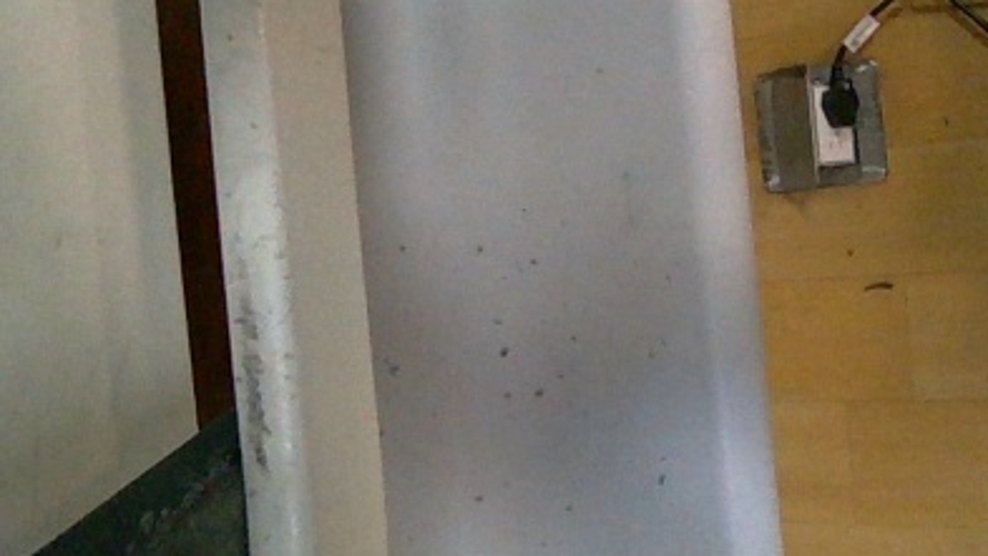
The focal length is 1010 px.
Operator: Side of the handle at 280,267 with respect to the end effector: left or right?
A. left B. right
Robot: A.
